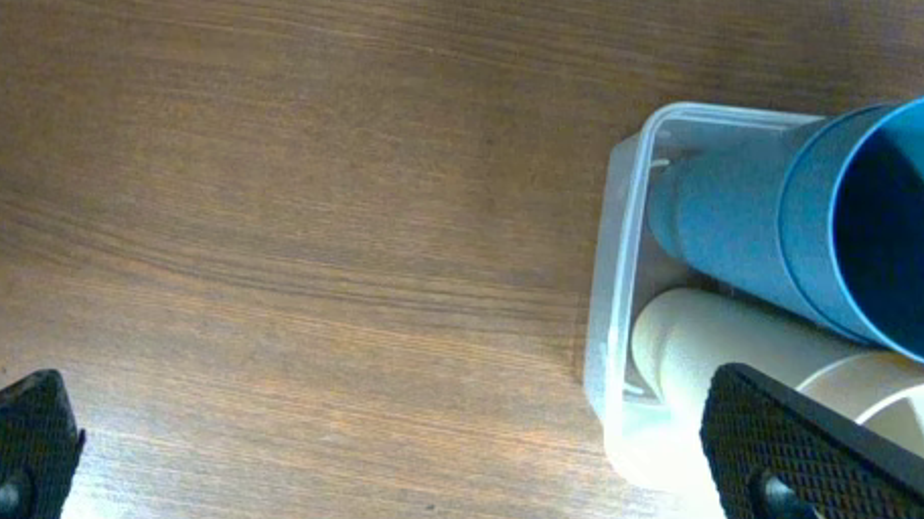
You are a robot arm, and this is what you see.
* **the blue cup at 866,217 fingertip range:** 27.8cm.
